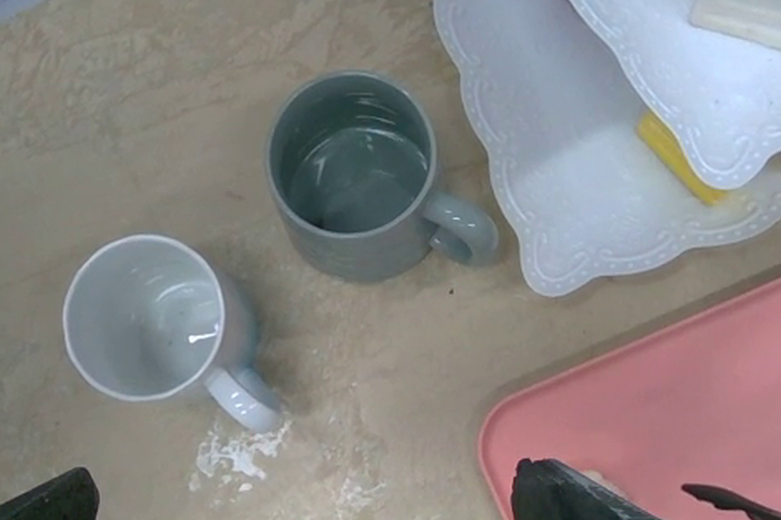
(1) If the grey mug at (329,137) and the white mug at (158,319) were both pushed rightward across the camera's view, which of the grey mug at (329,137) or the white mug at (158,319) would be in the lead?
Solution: the grey mug
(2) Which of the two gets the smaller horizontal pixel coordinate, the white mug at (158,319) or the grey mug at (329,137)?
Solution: the white mug
